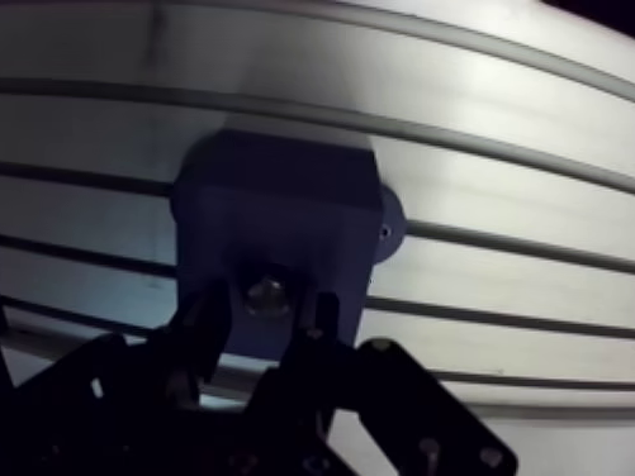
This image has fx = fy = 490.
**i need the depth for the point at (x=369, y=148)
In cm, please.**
23.0 cm

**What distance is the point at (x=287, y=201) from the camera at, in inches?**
6.5 in

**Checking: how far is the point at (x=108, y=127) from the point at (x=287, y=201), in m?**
0.125 m

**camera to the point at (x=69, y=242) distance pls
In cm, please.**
26.3 cm

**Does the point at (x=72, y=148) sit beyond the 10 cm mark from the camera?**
yep

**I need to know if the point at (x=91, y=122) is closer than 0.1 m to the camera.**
nope

